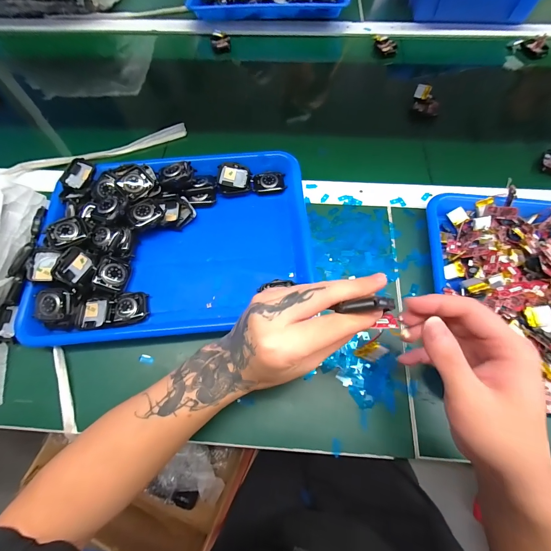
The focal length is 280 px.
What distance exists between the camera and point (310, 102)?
2.706 feet

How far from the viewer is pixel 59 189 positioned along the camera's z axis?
1.219 feet

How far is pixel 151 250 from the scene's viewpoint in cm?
35.6

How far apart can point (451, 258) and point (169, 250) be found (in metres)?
0.351

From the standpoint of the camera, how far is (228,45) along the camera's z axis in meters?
0.554

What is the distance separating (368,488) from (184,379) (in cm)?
31.3

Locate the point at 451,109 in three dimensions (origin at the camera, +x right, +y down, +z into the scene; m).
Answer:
(0.590, -0.556, 0.930)

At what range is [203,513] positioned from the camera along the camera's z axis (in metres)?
0.793

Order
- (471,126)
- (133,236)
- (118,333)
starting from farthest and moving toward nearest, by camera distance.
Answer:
(471,126) → (133,236) → (118,333)

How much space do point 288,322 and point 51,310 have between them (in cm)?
28.4

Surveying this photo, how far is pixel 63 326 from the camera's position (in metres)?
0.316

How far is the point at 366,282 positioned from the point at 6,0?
93.8 centimetres

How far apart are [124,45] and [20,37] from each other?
0.230 m

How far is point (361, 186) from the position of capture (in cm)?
40.2

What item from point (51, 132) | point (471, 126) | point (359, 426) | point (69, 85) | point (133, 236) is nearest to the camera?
point (359, 426)

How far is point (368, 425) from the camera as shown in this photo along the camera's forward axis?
11.13 inches

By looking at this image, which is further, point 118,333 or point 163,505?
point 163,505

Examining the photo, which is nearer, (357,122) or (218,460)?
(218,460)

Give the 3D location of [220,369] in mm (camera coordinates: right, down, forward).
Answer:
(-45, 77, 227)

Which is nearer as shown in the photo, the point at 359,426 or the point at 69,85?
the point at 359,426

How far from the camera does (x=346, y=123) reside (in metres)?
1.007

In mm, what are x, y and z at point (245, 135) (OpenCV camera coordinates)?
(-107, -507, 999)

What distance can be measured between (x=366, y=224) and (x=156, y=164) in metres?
0.298
